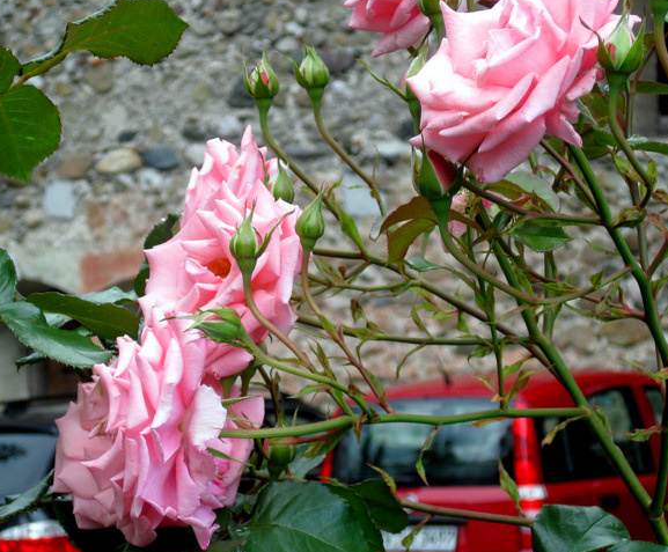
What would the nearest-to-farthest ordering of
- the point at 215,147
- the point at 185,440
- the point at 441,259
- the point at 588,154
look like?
the point at 185,440 < the point at 215,147 < the point at 588,154 < the point at 441,259

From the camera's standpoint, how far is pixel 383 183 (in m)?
7.21

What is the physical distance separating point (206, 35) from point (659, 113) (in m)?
3.08

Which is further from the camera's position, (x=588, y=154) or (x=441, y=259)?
(x=441, y=259)

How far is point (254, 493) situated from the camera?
2.94ft

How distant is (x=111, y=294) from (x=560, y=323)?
6338 millimetres

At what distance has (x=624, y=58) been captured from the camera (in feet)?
2.65

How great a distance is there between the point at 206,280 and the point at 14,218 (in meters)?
7.31

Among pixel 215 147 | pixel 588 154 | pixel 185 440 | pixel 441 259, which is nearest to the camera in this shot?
pixel 185 440

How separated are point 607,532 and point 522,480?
4.03 meters

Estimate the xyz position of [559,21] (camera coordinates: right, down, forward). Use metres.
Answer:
(0.15, -0.17, 0.75)

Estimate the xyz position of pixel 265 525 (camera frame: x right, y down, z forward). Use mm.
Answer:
(-48, 175, 763)

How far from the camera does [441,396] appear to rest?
5.05 meters

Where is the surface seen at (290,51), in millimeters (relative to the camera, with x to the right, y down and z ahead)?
(-296, -1508, 7334)

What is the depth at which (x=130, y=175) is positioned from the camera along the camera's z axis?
7.57 m

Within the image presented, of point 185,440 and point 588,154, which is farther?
point 588,154

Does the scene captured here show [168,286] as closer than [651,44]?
Yes

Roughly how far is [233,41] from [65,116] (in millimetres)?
1296

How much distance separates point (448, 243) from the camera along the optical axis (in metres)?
0.82

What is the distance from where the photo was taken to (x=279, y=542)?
2.44 ft

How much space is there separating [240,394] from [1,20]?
24.7 feet

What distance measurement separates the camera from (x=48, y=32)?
7.63 metres

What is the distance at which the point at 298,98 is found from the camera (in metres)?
7.33
